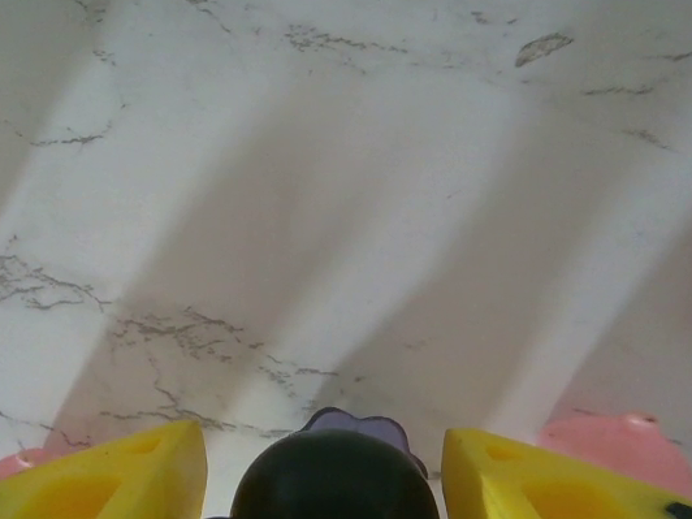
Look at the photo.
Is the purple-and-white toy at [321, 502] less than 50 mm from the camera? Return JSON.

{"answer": false}

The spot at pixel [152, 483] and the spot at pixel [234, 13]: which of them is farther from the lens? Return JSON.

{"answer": "spot at pixel [234, 13]"}

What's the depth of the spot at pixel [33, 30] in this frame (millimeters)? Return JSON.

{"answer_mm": 128}

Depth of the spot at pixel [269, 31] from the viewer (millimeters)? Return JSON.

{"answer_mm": 127}

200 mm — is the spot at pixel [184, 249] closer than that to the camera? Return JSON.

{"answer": true}

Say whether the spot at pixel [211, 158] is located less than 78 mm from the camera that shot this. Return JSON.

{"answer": false}

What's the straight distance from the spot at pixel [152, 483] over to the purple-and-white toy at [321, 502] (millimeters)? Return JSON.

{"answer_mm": 26}

